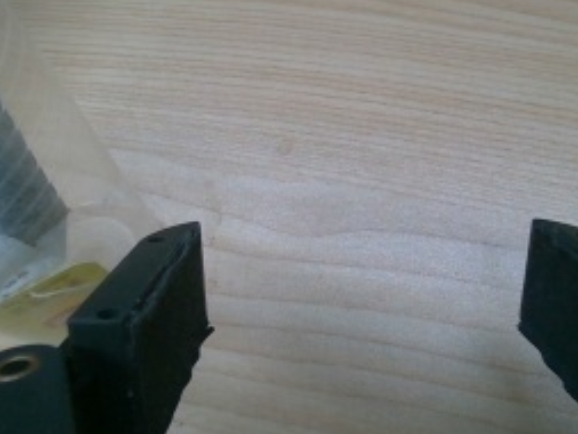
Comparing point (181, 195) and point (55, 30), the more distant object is point (55, 30).
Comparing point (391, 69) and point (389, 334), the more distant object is point (391, 69).
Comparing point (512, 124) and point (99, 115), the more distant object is point (99, 115).
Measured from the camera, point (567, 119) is 14cm away.
